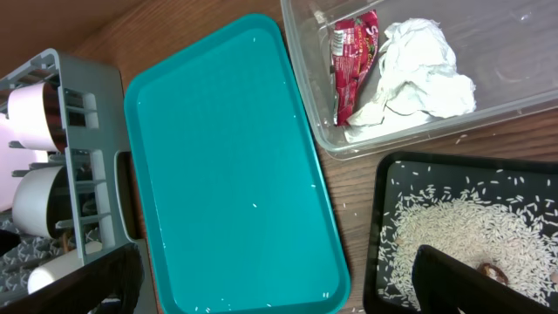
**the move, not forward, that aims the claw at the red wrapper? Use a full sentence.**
The sideways and vertical offset from the gripper's axis to the red wrapper is 91 millimetres right and 66 millimetres up.

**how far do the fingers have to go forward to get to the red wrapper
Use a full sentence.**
The remaining forward travel before the fingers are even with the red wrapper is 292 millimetres.

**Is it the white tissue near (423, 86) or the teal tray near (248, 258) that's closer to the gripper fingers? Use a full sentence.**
The jaws are nearer to one of the white tissue near (423, 86) and the teal tray, namely the white tissue.

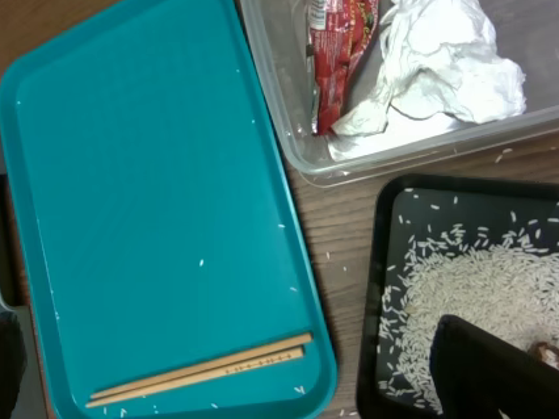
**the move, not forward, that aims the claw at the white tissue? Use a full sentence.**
The sideways and vertical offset from the gripper's axis to the white tissue is 152 millimetres right and 16 millimetres up.

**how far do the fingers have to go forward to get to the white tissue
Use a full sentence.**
The remaining forward travel before the fingers are even with the white tissue is 228 millimetres.

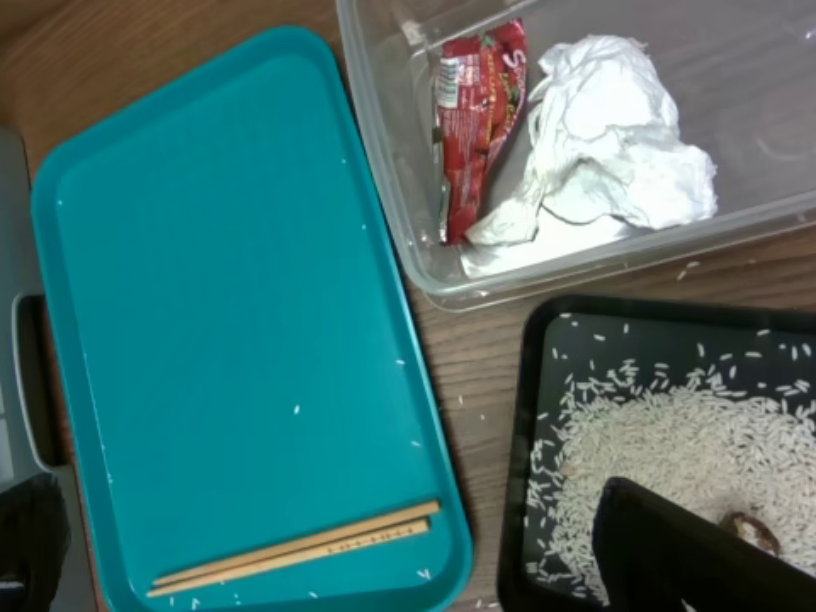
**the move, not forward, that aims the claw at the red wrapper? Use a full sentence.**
The sideways and vertical offset from the gripper's axis to the red wrapper is 90 millimetres right and 66 millimetres up.

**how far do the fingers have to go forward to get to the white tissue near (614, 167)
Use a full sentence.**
The remaining forward travel before the fingers are even with the white tissue near (614, 167) is 228 millimetres.

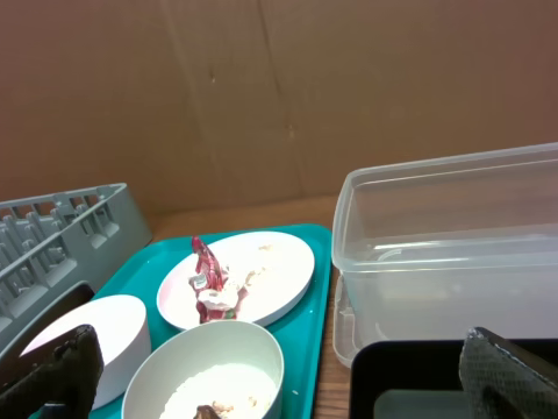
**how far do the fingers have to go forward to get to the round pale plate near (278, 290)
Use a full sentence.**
The remaining forward travel before the fingers are even with the round pale plate near (278, 290) is 276 millimetres.

